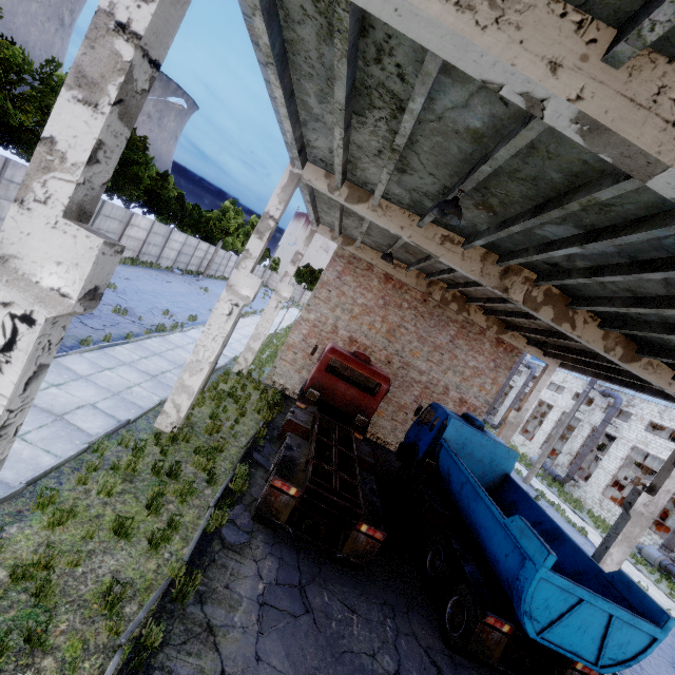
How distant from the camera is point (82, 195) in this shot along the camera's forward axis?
2.80 meters

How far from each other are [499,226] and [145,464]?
30.2 feet

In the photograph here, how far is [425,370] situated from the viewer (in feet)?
55.5

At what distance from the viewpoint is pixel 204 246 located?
37.6 metres

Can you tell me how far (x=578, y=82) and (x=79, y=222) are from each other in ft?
13.8

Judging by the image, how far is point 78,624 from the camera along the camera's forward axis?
4449 millimetres

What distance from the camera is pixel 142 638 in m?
4.52

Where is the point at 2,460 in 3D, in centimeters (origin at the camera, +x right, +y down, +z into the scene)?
(-319, 117, 322)

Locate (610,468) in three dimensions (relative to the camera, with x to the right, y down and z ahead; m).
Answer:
(24.28, 11.70, 30.06)

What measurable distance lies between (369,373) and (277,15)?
10.6 metres

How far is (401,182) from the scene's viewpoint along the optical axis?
7.18m

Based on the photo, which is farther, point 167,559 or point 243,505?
point 243,505

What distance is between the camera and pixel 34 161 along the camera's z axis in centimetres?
267

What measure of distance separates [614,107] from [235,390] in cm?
1293

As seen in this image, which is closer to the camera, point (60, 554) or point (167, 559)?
point (60, 554)

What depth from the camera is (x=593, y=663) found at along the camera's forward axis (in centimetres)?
638

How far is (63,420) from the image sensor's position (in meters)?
7.64

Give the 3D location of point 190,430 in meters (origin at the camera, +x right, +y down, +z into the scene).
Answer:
(-4.27, 2.71, 9.79)

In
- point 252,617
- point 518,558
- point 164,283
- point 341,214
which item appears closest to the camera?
point 252,617

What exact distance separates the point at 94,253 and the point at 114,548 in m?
5.34

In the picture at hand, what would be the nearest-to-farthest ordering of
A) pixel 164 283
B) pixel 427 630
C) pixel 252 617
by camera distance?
pixel 252 617 < pixel 427 630 < pixel 164 283

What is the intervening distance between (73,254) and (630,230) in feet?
21.7
